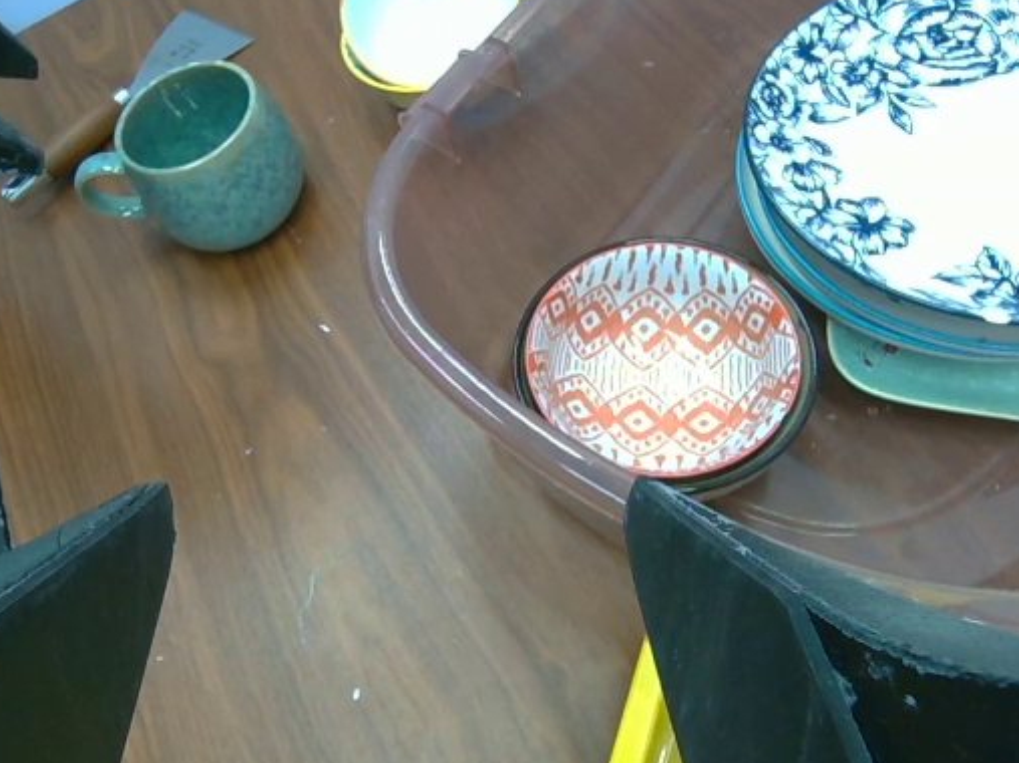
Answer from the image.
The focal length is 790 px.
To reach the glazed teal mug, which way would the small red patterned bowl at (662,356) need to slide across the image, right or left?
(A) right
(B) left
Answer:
B
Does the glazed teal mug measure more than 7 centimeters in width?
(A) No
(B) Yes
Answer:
B
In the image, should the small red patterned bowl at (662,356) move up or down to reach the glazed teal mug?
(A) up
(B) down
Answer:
A
